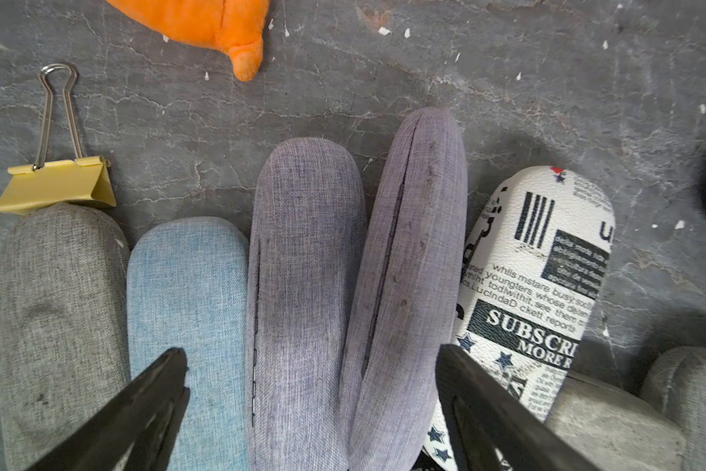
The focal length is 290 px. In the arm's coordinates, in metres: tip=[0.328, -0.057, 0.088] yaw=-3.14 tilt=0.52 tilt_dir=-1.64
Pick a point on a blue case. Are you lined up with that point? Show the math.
Blue case: at (187, 294)
Spot straight below the gripper: (310, 337)
Error right in the image ≈ -0.058 m
Error up in the image ≈ 0.013 m
Image right, in the arm's axes = (cos(yaw), sin(yaw)) = (cos(-3.14), sin(-3.14)) = (-1.000, -0.002)
Image up, in the arm's axes = (-sin(yaw), cos(yaw)) = (0.002, -1.000)
Move = error right × image right + error up × image up = -0.058 × (-1.000, -0.002) + 0.013 × (0.002, -1.000) = (0.058, -0.013) m
Target = tip + move = (0.328, -0.057) + (0.058, -0.013) = (0.386, -0.070) m
Distance to move = √(0.058² + (-0.013)²) = 0.059 m
Lined up (within 0.02 m)? 0.059 ≥ 0.02, so no
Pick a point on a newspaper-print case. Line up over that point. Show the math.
Newspaper-print case: at (536, 270)
Spot straight below the gripper: (310, 337)
Error right in the image ≈ 0.111 m
Error up in the image ≈ 0.022 m
Image right, in the arm's axes = (cos(yaw), sin(yaw)) = (cos(-3.14), sin(-3.14)) = (-1.000, -0.002)
Image up, in the arm's axes = (-sin(yaw), cos(yaw)) = (0.002, -1.000)
Move = error right × image right + error up × image up = 0.111 × (-1.000, -0.002) + 0.022 × (0.002, -1.000) = (-0.111, -0.022) m
Target = tip + move = (0.328, -0.057) + (-0.111, -0.022) = (0.217, -0.079) m
Distance to move = √((-0.111)² + (-0.022)²) = 0.113 m
Lined up before the move (within 0.02 m)? 0.113 ≥ 0.02, so no
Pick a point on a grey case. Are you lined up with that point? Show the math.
Grey case: at (57, 315)
Spot straight below the gripper: (310, 337)
Error right in the image ≈ -0.122 m
Error up in the image ≈ 0.002 m
Image right, in the arm's axes = (cos(yaw), sin(yaw)) = (cos(-3.14), sin(-3.14)) = (-1.000, -0.002)
Image up, in the arm's axes = (-sin(yaw), cos(yaw)) = (0.002, -1.000)
Move = error right × image right + error up × image up = -0.122 × (-1.000, -0.002) + 0.002 × (0.002, -1.000) = (0.122, -0.002) m
Target = tip + move = (0.328, -0.057) + (0.122, -0.002) = (0.450, -0.059) m
Distance to move = √(0.122² + (-0.002)²) = 0.122 m
Lined up (within 0.02 m)? 0.122 ≥ 0.02, so no
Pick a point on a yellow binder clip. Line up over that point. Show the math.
Yellow binder clip: at (57, 182)
Spot straight below the gripper: (310, 337)
Error right in the image ≈ -0.138 m
Error up in the image ≈ 0.065 m
Image right, in the arm's axes = (cos(yaw), sin(yaw)) = (cos(-3.14), sin(-3.14)) = (-1.000, -0.002)
Image up, in the arm's axes = (-sin(yaw), cos(yaw)) = (0.002, -1.000)
Move = error right × image right + error up × image up = -0.138 × (-1.000, -0.002) + 0.065 × (0.002, -1.000) = (0.138, -0.065) m
Target = tip + move = (0.328, -0.057) + (0.138, -0.065) = (0.466, -0.122) m
Distance to move = √(0.138² + (-0.065)²) = 0.153 m
Lined up before the move (within 0.02 m)? 0.153 ≥ 0.02, so no
